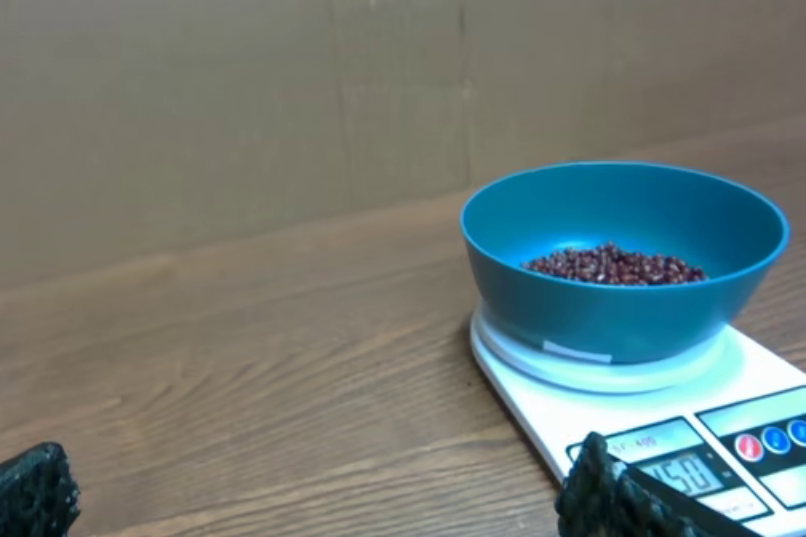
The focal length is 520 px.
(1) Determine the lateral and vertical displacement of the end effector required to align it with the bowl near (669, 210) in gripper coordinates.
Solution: right 23.1 cm; down 3.3 cm
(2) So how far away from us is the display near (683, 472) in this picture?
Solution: 25.1 cm
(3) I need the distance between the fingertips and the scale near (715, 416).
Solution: 27.2 cm
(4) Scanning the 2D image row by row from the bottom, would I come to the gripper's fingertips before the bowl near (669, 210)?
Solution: yes
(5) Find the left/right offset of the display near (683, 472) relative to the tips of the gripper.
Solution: right 17.4 cm
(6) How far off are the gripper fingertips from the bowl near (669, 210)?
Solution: 35.5 cm
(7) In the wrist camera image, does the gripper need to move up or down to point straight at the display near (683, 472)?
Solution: down
